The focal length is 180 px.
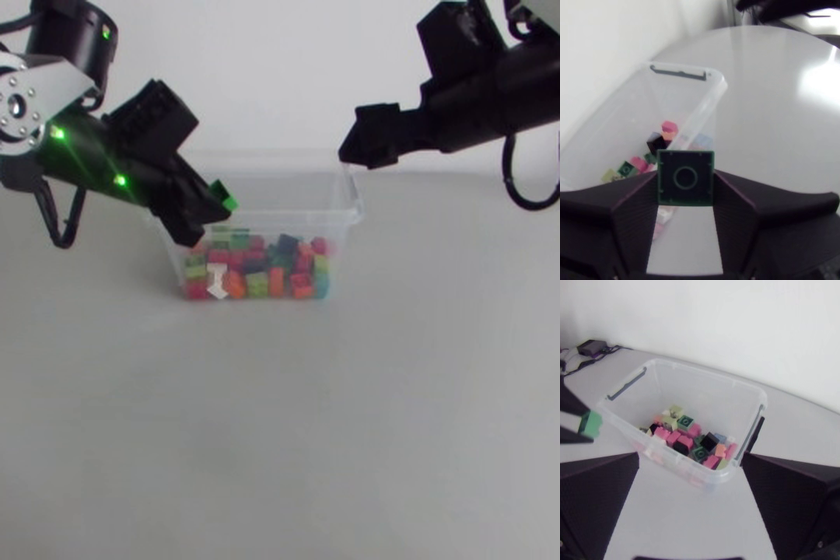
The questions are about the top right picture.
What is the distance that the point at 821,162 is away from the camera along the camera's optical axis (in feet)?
1.021

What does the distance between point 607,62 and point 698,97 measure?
1.384 feet

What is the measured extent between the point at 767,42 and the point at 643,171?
68.5cm

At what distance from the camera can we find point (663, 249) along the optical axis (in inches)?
10.57

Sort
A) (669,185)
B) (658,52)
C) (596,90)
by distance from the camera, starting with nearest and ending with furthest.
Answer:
(669,185), (596,90), (658,52)

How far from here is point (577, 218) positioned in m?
0.038

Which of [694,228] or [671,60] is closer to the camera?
[694,228]

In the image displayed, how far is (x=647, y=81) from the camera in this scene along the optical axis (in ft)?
1.067

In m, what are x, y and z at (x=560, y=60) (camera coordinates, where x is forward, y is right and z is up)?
(0.350, -0.399, 0.224)

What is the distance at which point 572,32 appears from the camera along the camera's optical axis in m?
0.341

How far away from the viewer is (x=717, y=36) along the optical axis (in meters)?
0.708

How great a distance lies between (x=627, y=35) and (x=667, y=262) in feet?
2.279

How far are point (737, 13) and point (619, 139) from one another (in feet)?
2.828

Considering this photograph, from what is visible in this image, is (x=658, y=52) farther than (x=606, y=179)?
Yes

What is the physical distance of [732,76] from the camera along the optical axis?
513 mm

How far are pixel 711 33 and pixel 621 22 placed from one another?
44.1 cm

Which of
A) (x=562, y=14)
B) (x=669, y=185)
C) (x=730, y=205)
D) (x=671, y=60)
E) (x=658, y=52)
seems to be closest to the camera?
(x=730, y=205)

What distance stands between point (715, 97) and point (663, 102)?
16.8 centimetres

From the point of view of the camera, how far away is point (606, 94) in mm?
268

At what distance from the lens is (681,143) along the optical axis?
0.187 m

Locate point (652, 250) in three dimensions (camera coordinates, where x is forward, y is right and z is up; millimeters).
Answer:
(269, -82, -203)

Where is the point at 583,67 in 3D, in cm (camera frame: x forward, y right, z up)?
(43.0, -36.2, 22.4)

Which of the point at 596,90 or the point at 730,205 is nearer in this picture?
the point at 730,205
